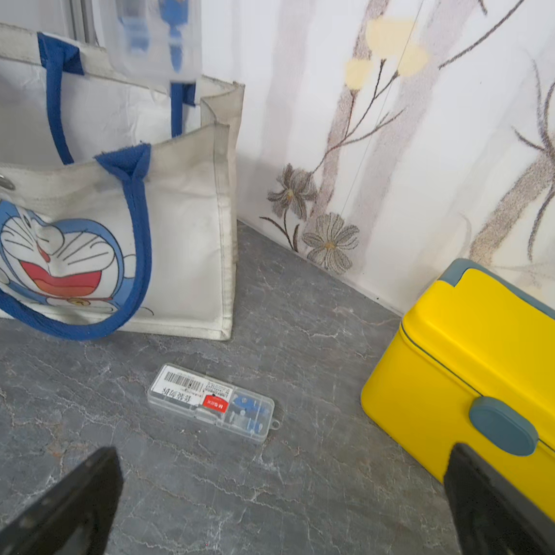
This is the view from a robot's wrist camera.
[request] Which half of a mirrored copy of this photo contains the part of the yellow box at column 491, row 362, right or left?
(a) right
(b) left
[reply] b
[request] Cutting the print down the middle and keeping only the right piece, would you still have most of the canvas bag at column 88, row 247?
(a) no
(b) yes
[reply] a
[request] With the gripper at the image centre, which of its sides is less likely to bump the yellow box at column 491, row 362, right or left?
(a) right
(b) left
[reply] b
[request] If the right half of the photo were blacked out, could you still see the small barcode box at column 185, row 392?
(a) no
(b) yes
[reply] b
